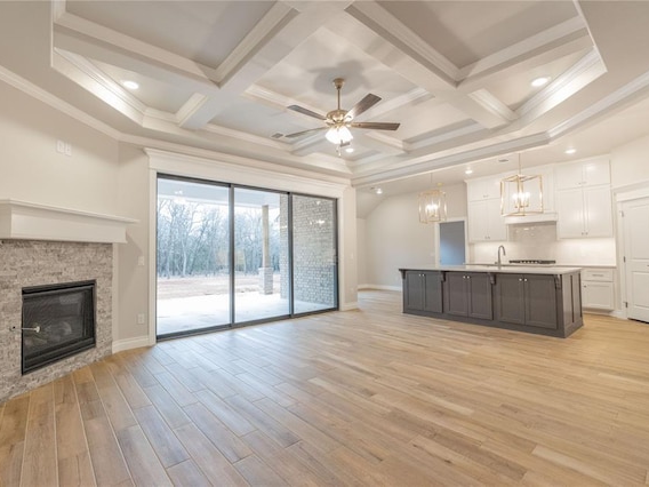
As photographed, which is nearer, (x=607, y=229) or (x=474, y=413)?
(x=474, y=413)

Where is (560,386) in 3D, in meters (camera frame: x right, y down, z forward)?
(2.16, 1.32, 3.06)

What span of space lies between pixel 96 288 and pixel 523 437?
4520 millimetres

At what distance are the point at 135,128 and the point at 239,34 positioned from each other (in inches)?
86.0

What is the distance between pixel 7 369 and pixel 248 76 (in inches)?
136

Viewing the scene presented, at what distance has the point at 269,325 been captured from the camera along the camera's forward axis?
224 inches

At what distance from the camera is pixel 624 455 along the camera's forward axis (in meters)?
2.06

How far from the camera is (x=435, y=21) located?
8.80 ft

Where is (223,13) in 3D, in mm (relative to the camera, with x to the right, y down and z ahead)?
(-788, -1789, 2526)

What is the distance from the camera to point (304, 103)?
409cm

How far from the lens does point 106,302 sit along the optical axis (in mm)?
4056

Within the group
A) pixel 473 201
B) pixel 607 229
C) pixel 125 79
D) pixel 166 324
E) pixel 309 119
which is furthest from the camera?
pixel 473 201

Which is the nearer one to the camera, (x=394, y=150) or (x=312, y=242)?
(x=394, y=150)

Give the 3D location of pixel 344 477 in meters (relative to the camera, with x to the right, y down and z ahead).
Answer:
(0.11, 1.32, 1.85)

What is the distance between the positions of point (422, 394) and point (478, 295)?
10.4 feet

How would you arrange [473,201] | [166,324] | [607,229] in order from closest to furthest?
[166,324], [607,229], [473,201]

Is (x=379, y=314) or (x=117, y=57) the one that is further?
(x=379, y=314)

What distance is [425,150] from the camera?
18.4 feet

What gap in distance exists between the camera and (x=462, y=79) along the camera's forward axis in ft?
11.2

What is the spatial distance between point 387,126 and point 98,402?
3.88 m

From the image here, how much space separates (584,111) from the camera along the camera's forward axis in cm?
411

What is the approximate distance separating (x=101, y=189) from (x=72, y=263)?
3.27 feet

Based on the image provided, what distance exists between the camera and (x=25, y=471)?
1.89 metres
